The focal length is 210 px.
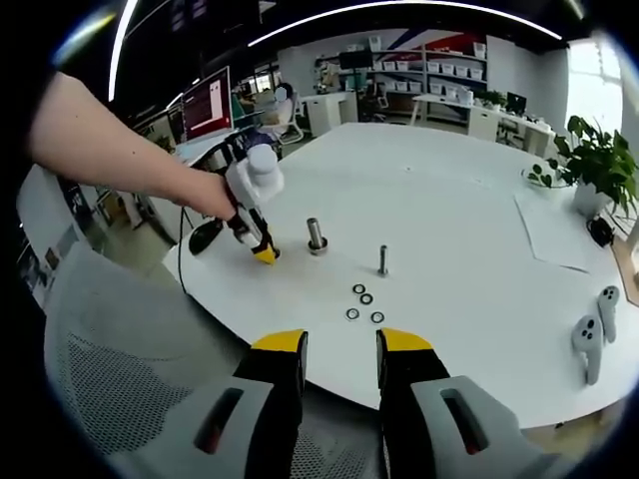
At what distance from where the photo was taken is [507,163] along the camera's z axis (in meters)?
0.590

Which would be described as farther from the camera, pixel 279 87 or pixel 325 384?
pixel 279 87

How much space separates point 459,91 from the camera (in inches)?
83.91

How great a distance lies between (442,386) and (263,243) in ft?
1.050

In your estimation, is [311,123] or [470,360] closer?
[470,360]

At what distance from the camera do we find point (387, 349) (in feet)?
0.283

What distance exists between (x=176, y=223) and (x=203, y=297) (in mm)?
1858

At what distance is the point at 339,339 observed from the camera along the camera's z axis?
0.257 meters

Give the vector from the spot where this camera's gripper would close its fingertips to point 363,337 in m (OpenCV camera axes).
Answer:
(0.028, 0.075, 0.127)

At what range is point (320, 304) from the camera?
30.1 cm

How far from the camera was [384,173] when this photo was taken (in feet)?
1.890

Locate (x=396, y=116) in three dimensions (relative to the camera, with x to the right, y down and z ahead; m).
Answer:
(1.492, -2.920, 4.284)

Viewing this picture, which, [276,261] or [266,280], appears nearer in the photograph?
[266,280]

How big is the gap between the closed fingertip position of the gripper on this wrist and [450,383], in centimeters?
8.0

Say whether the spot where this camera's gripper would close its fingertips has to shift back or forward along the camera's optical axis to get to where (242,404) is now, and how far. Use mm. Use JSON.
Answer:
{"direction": "back", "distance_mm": 82}

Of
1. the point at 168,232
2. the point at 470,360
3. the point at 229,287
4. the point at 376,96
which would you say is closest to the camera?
the point at 470,360

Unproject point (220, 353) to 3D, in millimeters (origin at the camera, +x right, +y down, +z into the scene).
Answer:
(-179, 181, 260)

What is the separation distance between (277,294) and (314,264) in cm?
8.2

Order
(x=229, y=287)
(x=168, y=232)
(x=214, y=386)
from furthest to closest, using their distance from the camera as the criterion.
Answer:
(x=168, y=232) > (x=229, y=287) > (x=214, y=386)

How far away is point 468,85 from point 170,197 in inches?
213.57

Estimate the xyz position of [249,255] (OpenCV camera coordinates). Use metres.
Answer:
(-0.171, 0.035, 0.401)

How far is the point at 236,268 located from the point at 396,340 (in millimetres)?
363

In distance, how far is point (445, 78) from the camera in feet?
10.617

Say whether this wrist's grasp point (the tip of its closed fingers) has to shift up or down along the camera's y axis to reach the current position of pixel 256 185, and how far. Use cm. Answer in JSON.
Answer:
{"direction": "up", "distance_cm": 12.6}

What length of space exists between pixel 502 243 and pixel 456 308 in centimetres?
19.6

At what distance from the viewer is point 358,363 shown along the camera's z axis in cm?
22.9

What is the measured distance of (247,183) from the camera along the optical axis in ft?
0.827
